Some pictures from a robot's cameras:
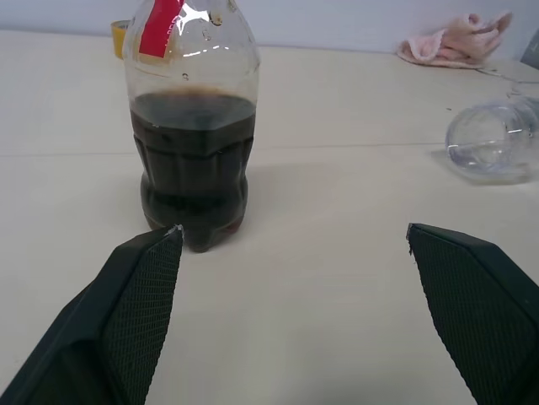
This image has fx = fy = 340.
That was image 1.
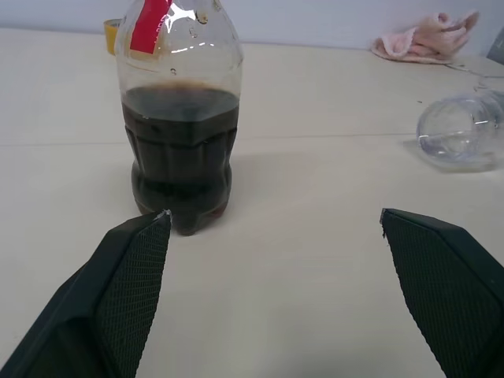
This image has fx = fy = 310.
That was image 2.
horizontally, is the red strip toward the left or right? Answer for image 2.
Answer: Left
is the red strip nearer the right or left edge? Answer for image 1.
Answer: Left
